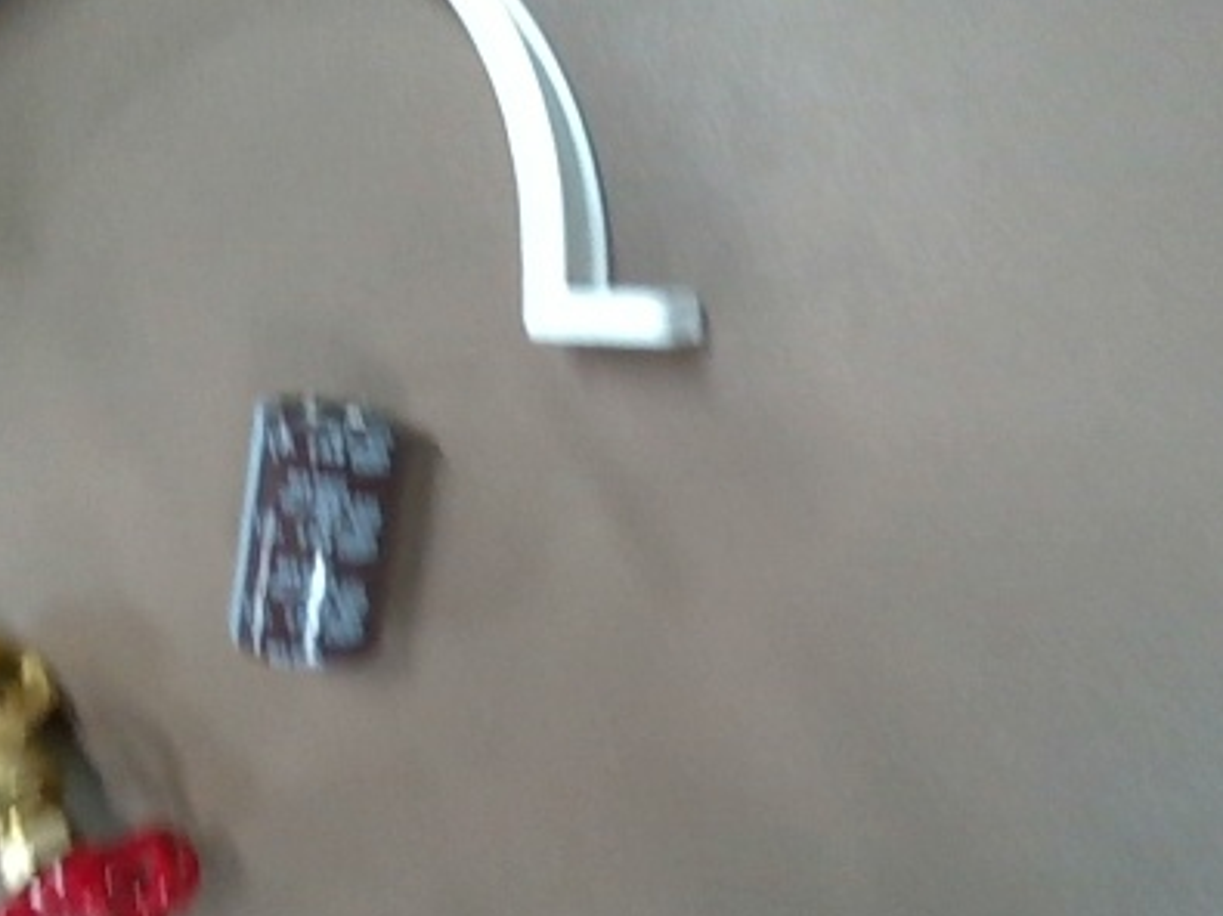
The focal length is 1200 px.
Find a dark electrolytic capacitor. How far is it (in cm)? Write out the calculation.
Position in the image: (323, 453)
Edge pixels: (299, 666), (330, 402)
Span in pixels = √((330 − 299)² + (666 − 402)²) = 266 px
Physical span ≈ 5.0 cm
Depth = focal length × physical span ÷ span in pixels = 1200 × 5.0 ÷ 266 = 22.6 cm
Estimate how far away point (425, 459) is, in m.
0.239
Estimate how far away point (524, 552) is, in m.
0.238
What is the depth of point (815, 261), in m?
0.214
